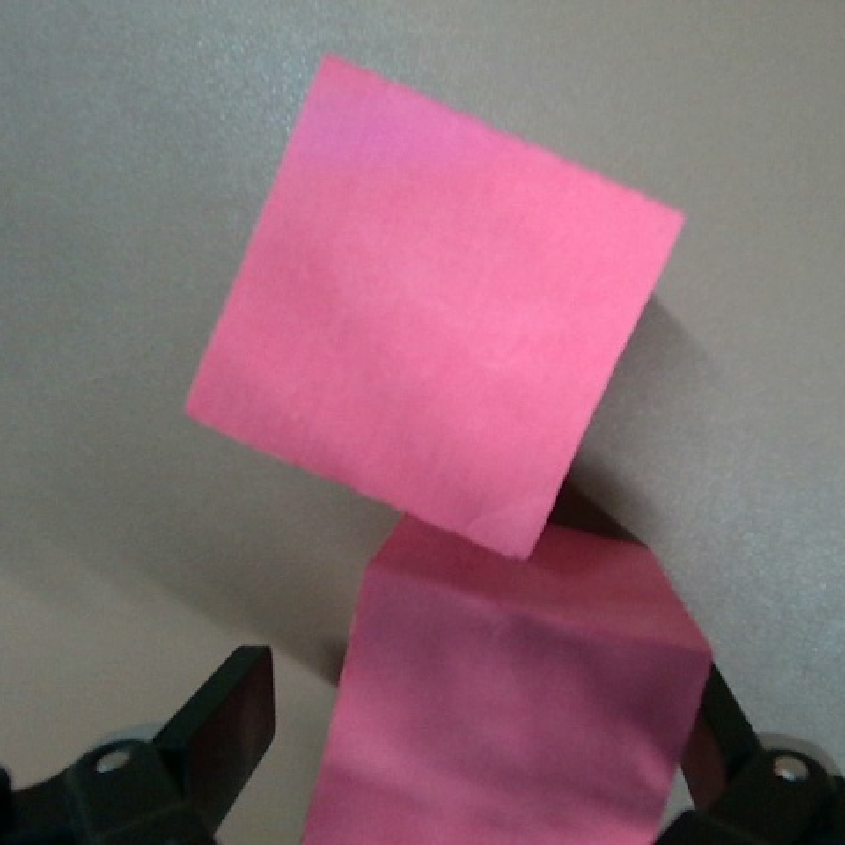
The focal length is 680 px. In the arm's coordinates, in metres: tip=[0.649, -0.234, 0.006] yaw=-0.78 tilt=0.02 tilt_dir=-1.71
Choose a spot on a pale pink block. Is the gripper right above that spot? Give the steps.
Pale pink block: pixel (444, 286)
Spot straight below the gripper: (475, 688)
Error right in the image ≈ 0.000 m
Error up in the image ≈ 0.091 m
Image right, in the arm's axes = (cos(yaw), sin(yaw)) = (cos(-0.78), sin(-0.78)) = (0.711, -0.703)
Image up, in the arm's axes = (-sin(yaw), cos(yaw)) = (0.703, 0.711)
Move = error right · image right + error up · image up = 0.000 · (0.711, -0.703) + 0.091 · (0.703, 0.711) = (0.064, 0.065) m
Goal = tip + move = (0.649, -0.234) + (0.064, 0.065) = (0.713, -0.169) m
Distance to move = √(0.064² + 0.065²) = 0.091 m
Lined up (within 0.02 m)? 0.091 ≥ 0.02, so no
